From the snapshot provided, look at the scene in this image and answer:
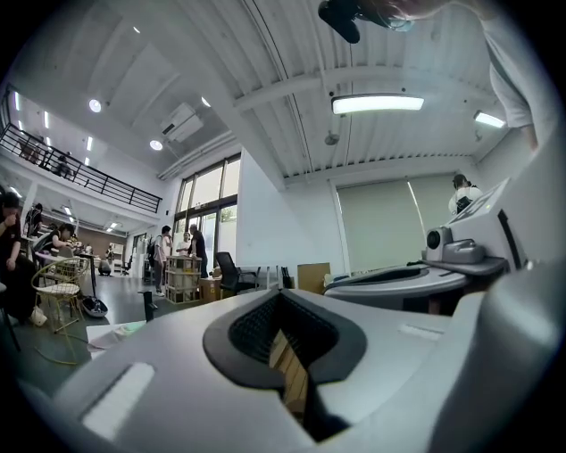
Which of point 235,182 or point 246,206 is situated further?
point 235,182

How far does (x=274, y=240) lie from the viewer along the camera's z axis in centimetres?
277.9

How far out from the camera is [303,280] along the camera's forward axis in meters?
2.393

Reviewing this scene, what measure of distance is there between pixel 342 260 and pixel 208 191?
4538mm

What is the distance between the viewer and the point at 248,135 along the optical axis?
5.007 feet

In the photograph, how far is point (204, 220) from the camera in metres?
3.993

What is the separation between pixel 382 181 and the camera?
2511 millimetres

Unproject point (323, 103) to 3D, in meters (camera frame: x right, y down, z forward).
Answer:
(0.523, -1.528, 1.290)

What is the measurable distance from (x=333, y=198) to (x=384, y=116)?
66.59 inches

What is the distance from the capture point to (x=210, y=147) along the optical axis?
3.920 m

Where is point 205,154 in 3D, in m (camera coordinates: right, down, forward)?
(-2.802, -2.625, 4.120)

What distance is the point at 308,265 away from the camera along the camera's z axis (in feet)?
8.033

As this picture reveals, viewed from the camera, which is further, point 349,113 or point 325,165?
point 325,165

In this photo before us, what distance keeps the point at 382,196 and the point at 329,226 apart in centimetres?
134.1

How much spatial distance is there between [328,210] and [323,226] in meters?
0.360

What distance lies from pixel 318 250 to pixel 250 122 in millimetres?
2341

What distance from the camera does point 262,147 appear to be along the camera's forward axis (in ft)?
6.234

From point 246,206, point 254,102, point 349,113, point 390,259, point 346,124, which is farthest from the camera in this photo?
point 246,206

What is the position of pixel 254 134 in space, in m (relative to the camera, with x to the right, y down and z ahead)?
(-0.382, -1.285, 1.620)

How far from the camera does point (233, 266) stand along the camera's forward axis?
1810 mm

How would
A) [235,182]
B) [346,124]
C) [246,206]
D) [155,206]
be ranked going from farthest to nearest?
[155,206] > [235,182] > [246,206] > [346,124]

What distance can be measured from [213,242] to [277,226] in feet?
6.972

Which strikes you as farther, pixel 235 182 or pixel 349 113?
pixel 235 182
